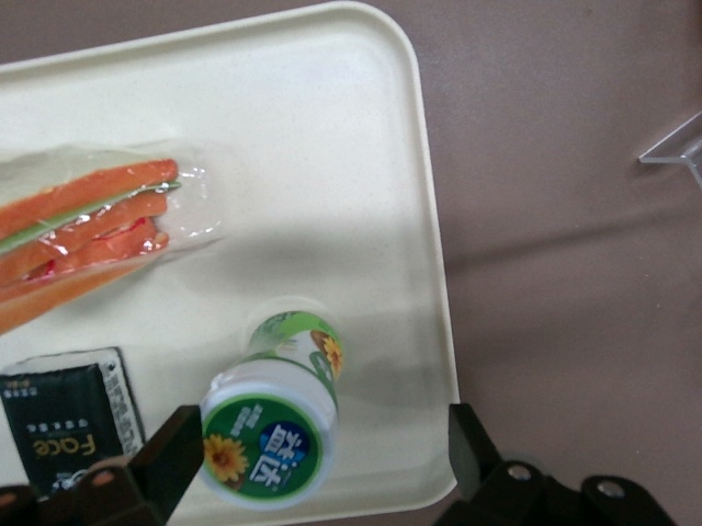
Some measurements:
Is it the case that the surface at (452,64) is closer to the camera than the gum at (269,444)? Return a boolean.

false

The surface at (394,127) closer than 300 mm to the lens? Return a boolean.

true

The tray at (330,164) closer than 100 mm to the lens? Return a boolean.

false

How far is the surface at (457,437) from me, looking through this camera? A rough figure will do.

125 mm

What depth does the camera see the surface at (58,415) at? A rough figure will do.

213 mm

